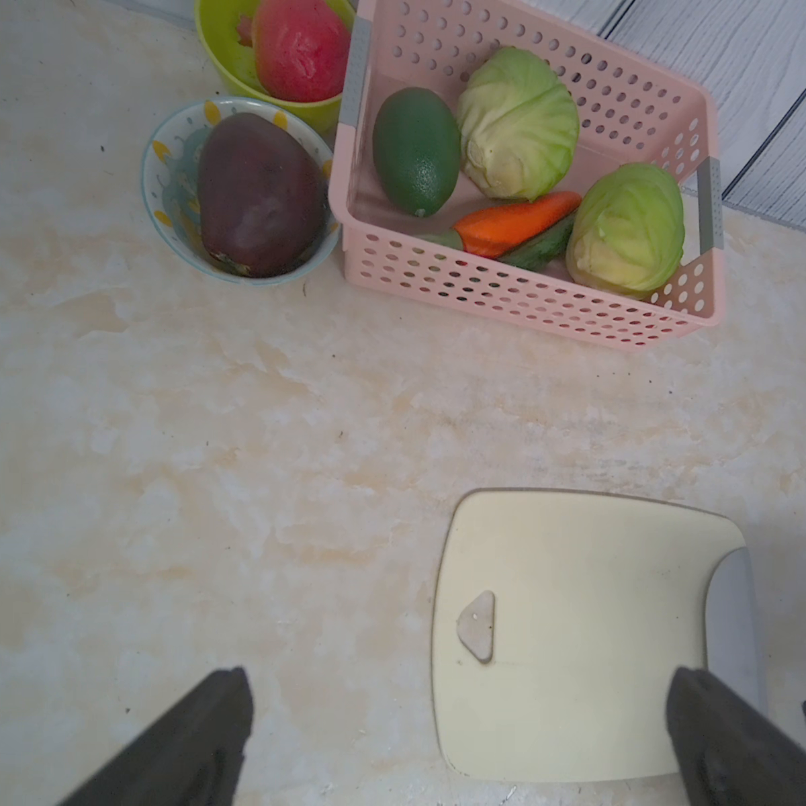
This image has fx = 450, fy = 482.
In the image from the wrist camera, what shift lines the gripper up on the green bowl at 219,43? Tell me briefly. Just 15.5 centimetres to the left and 16.4 centimetres up.
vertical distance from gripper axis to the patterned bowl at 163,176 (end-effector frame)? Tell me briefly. Estimate: 8.5 centimetres up.
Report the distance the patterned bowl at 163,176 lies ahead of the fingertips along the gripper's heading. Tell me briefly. About 24.8 centimetres.
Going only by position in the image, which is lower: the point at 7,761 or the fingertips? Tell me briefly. The point at 7,761 is lower in the image.
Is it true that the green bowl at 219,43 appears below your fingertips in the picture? No.
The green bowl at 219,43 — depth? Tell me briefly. About 31.9 centimetres from the camera.
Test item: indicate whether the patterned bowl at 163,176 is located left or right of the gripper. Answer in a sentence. Pretty sure it's left.
